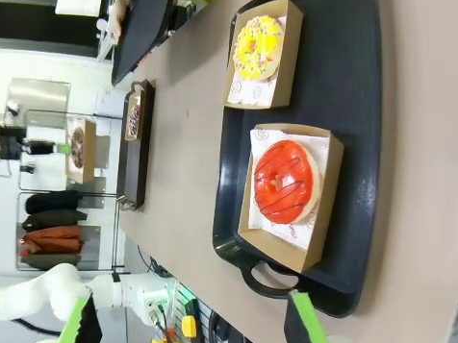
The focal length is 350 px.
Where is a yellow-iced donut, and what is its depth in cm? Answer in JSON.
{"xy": [261, 36], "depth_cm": 41.0}
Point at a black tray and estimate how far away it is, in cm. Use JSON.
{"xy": [338, 78], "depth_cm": 33.7}
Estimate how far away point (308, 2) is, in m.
0.374
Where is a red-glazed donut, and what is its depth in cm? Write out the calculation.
Pixel: (286, 176)
Edge pixels: (287, 140), (287, 223)
Apparent size = 223 - 140 = 83 px
Actual size ≈ 9.1 cm
Depth = focal length · actual size / apparent size = 350 · 9.1 / 83 = 38.4 cm
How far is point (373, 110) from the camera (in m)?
0.294
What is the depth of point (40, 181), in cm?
413.9
